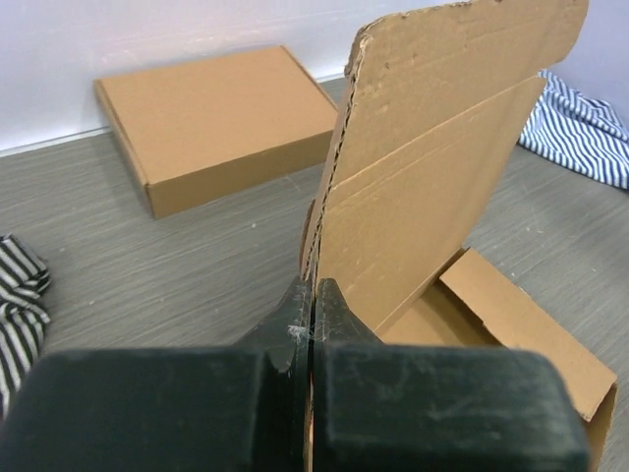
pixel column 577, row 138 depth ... 63.2 cm.
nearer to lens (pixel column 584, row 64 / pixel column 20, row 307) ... Pixel column 20, row 307.
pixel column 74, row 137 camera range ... 48.6 cm.
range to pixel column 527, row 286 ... 47.2 cm.
